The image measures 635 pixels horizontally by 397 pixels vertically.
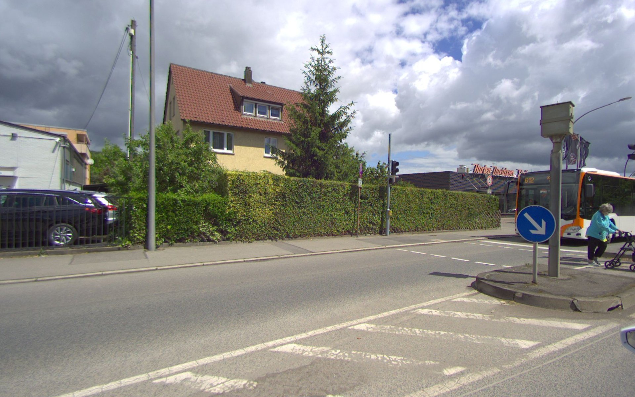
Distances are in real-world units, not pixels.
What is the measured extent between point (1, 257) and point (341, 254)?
25.7ft

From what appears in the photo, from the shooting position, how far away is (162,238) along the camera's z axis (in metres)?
9.34

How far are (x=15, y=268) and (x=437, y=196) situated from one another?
51.1 ft

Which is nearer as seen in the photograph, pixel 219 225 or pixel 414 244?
pixel 219 225

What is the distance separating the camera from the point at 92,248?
831cm

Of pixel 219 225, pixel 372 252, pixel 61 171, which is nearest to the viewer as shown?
pixel 372 252

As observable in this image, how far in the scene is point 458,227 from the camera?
17478mm

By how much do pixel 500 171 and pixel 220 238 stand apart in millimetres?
33785

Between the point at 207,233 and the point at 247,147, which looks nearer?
the point at 207,233

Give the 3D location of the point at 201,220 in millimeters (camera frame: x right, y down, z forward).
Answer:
(-3584, 567, 9834)

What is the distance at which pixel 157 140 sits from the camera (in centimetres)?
934

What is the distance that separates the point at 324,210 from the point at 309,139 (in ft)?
14.7

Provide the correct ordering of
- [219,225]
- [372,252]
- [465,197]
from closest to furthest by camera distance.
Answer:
[372,252] < [219,225] < [465,197]

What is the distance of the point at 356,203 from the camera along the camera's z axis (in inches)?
516

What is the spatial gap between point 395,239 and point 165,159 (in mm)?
8305

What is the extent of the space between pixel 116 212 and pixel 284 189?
5.26 meters

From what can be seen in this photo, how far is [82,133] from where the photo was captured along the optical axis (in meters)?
46.2

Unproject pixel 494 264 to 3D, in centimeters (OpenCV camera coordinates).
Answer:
(410, 144, 765)

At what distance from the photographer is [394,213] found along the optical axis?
14654mm

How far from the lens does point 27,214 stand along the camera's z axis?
27.1 feet

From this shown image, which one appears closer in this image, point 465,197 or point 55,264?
point 55,264

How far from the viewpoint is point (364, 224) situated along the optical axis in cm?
1365

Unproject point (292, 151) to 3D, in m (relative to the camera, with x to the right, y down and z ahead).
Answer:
(-1.29, -2.29, 15.59)
